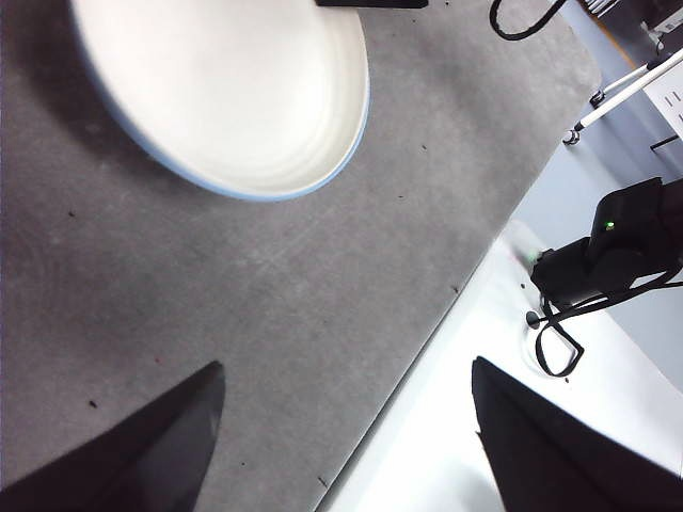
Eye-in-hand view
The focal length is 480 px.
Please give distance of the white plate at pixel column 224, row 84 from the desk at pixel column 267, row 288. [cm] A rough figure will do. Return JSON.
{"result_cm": 15}
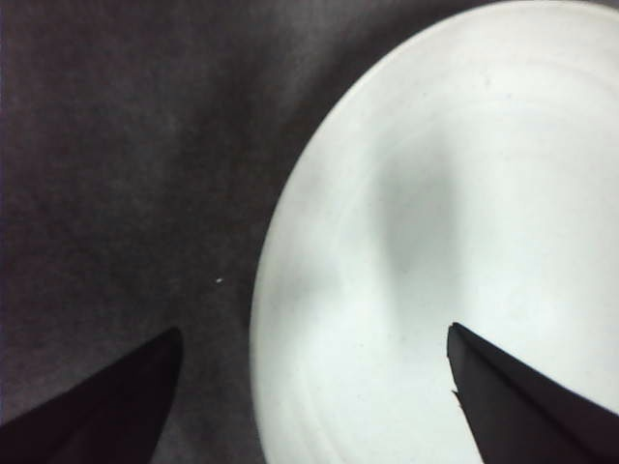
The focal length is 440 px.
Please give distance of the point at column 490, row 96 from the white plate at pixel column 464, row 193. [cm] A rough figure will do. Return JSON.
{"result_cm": 3}
